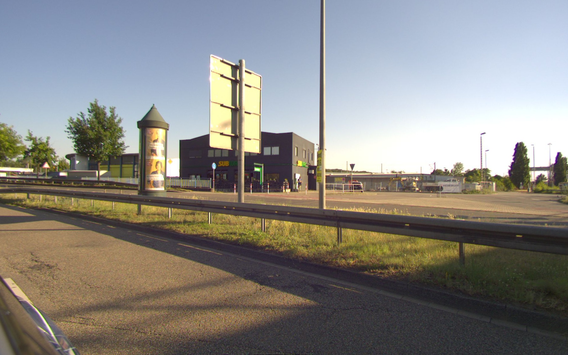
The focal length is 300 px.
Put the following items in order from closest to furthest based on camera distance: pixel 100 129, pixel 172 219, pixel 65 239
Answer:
pixel 65 239, pixel 172 219, pixel 100 129

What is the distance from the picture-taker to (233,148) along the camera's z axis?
34.8 ft

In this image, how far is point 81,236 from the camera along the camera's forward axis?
762 centimetres

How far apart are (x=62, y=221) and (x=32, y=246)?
14.0ft

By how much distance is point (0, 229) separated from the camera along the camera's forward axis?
28.8 ft

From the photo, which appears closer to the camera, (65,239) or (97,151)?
(65,239)

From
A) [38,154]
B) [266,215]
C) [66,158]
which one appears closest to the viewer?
[266,215]

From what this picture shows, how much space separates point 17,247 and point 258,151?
7.54 m

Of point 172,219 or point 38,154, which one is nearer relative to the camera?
point 172,219

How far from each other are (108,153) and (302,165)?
80.4ft

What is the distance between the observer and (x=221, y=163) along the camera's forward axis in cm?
4092

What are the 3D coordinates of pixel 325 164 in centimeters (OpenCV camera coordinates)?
(134, -34, 858)

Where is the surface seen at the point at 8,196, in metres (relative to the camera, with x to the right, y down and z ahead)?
(-17.32, 1.26, 18.83)

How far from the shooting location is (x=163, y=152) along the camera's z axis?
17.0 meters

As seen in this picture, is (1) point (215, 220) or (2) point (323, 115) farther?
(1) point (215, 220)

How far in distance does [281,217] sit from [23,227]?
8.52 m

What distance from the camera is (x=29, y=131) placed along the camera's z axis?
39863mm

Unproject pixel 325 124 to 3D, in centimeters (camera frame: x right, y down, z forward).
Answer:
(137, -149, 872)

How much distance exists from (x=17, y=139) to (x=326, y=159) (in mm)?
32409

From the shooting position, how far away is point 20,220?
1058 centimetres

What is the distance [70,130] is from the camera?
3419cm

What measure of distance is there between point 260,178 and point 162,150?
18.7m

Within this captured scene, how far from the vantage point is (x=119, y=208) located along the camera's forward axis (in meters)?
11.5
